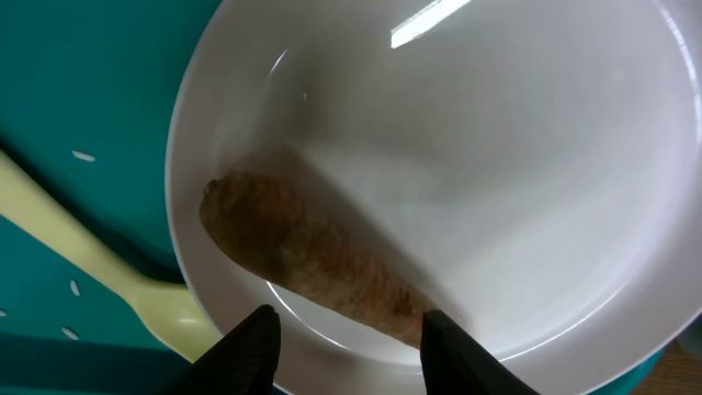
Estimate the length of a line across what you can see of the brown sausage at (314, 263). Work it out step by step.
Physical size: about 2.4 cm
Edge pixels: (294, 292), (340, 228)
Size in the image = sqrt((340 - 294)^2 + (292 - 228)^2) = 79 px
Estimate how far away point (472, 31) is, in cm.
10.4
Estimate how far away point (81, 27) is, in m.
0.10
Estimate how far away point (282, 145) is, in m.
0.11
